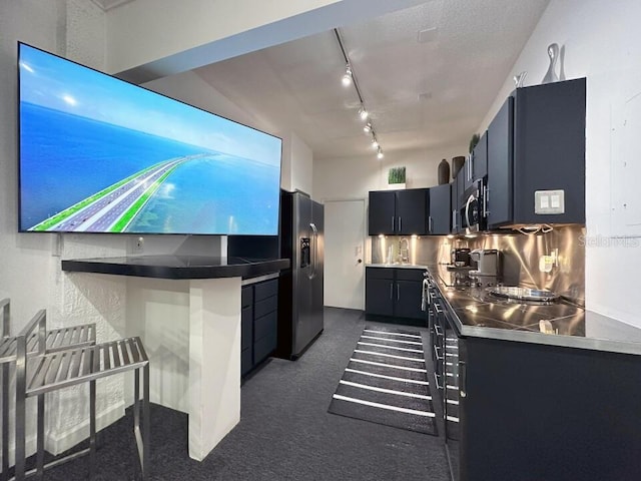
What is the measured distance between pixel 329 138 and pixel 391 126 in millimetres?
992

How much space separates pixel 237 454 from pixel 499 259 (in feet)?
9.22

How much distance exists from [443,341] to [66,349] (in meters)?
2.12

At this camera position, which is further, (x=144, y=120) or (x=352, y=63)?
(x=352, y=63)

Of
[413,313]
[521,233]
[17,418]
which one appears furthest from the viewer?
[413,313]

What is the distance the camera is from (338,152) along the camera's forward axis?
192 inches

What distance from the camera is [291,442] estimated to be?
5.41 ft

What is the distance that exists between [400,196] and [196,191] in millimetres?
3415

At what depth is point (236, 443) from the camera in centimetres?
162

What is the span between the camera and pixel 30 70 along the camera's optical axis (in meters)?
1.28

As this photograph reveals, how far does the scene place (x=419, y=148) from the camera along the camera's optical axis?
463 cm

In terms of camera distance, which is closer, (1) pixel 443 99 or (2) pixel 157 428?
(2) pixel 157 428

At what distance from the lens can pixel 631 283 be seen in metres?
1.13

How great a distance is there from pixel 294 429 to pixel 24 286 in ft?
5.97

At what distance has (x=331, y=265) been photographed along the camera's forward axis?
5238mm

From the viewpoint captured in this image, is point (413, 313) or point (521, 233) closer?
point (521, 233)

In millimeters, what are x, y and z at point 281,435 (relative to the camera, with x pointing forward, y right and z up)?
(1706, -252, -1274)

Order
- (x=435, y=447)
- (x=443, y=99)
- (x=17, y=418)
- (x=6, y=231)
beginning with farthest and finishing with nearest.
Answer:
1. (x=443, y=99)
2. (x=435, y=447)
3. (x=6, y=231)
4. (x=17, y=418)

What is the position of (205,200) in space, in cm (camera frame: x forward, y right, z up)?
(200, -88, 30)

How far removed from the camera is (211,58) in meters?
1.73

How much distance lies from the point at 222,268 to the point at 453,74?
9.19ft

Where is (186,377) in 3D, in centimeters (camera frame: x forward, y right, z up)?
(190, -97, -99)

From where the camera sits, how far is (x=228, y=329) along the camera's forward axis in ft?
5.48
